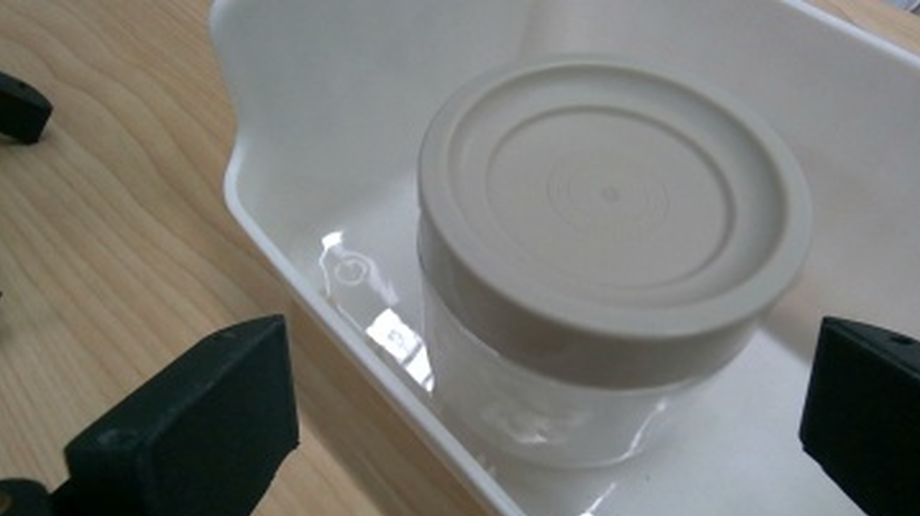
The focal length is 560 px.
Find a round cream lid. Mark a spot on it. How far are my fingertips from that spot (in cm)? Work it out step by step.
Where the fingertips would meet: at (541, 338), depth ≈ 11.2 cm
Round cream lid: at (617, 205), depth ≈ 11.5 cm
Forward = object depth - fingertip depth = 11.5 - 11.2 = 0.3 cm
Right of the fingertips ≈ 1.6 cm
Down from the fingertips ≈ -2.7 cm
Distance = √(forward² + right² + down²) = √(0.3² + 1.6² + (-2.7)²) = 3.2 cm
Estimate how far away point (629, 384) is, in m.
0.103
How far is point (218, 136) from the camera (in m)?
0.242
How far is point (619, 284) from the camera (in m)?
0.102
